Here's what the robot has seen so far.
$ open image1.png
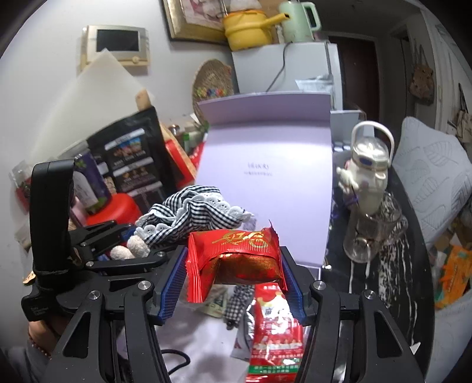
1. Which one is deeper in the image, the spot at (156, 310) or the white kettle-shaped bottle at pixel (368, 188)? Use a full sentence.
Between the spot at (156, 310) and the white kettle-shaped bottle at pixel (368, 188), the one that lies farther from the camera is the white kettle-shaped bottle at pixel (368, 188).
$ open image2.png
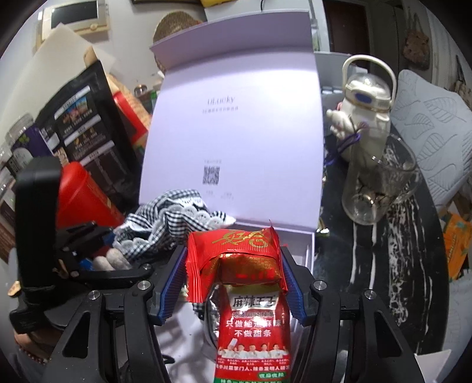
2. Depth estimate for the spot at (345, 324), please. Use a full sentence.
The spot at (345, 324) has a depth from the camera of 0.13 m.
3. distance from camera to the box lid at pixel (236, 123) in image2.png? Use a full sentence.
In camera coordinates, the box lid at pixel (236, 123) in image2.png has a depth of 0.18 m.
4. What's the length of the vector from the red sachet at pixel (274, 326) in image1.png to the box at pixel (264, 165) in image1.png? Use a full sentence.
The box at pixel (264, 165) in image1.png lies at a distance from the red sachet at pixel (274, 326) in image1.png of about 0.22 m.
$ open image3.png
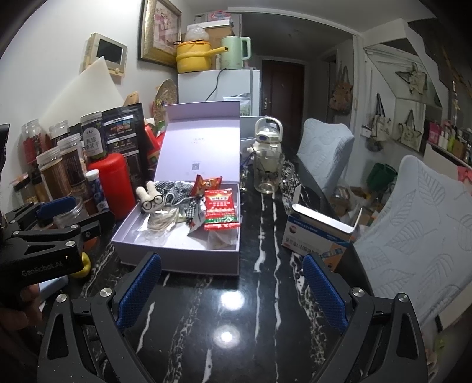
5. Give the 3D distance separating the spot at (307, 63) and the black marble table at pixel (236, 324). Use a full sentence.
Measured in 3D, the distance from the spot at (307, 63) to the black marble table at pixel (236, 324) is 4.28 m.
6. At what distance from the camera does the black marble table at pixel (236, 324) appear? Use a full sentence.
The black marble table at pixel (236, 324) has a depth from the camera of 0.21 m.
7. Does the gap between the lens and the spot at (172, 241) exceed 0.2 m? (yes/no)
Yes
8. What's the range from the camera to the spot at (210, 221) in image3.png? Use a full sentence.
Looking through the camera, the spot at (210, 221) in image3.png is about 0.31 m away.
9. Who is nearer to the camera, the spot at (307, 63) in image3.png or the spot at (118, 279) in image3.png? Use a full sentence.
Of the spot at (307, 63) in image3.png and the spot at (118, 279) in image3.png, nearest the camera position is the spot at (118, 279) in image3.png.
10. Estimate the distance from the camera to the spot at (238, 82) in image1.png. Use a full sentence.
The range from the camera to the spot at (238, 82) in image1.png is 0.78 m.
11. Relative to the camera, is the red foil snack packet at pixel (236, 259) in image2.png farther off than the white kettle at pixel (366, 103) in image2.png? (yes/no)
No
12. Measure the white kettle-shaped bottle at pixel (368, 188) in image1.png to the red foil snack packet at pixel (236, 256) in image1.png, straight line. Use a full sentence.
The actual distance between the white kettle-shaped bottle at pixel (368, 188) in image1.png and the red foil snack packet at pixel (236, 256) in image1.png is close to 0.31 m.
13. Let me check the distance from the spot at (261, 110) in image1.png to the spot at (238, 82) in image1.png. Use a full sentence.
Measured point to point, the spot at (261, 110) in image1.png and the spot at (238, 82) in image1.png are 0.68 m apart.
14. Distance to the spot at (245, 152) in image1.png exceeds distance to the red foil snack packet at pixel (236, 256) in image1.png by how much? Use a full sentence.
Seen from the camera, the spot at (245, 152) in image1.png lies further off than the red foil snack packet at pixel (236, 256) in image1.png by about 0.19 m.
